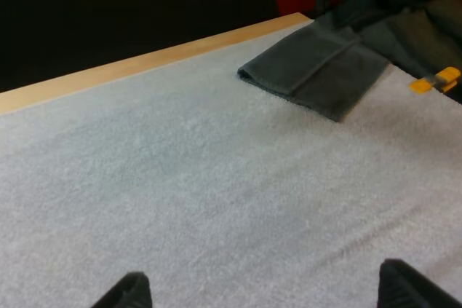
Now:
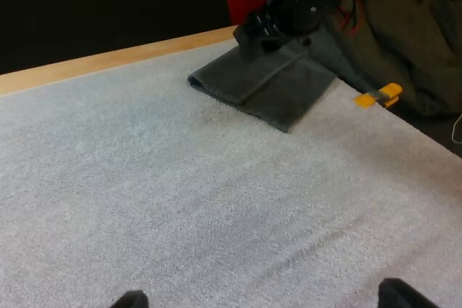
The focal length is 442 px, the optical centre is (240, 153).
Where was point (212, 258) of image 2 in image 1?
[266, 248]
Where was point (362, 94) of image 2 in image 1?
[418, 79]
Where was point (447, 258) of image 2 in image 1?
out of view
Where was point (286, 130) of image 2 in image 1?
[337, 119]
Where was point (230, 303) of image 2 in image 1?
[284, 292]
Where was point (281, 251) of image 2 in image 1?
[335, 241]
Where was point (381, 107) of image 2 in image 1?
[438, 92]
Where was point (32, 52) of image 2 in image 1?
[90, 53]
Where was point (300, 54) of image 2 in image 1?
[352, 41]
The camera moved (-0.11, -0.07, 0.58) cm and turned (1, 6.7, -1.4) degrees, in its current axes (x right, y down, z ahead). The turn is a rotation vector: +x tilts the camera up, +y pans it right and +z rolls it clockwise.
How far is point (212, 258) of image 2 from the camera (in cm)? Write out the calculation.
In image 1: (266, 248)
Lens distortion: small
Without the rotation = (266, 248) rotated by (-1, -6.7, 1.4) degrees = (212, 256)
Parallax in y = 256 - 258 = -2 px, too small to triangulate
Estimated depth ≈ 44.7 cm
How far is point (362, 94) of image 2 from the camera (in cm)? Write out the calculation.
In image 1: (418, 79)
Lens distortion: small
Without the rotation = (418, 79) rotated by (-1, -6.7, 1.4) degrees = (362, 93)
Parallax in y = 93 - 94 = -1 px, too small to triangulate
Estimated depth ≈ 70.2 cm
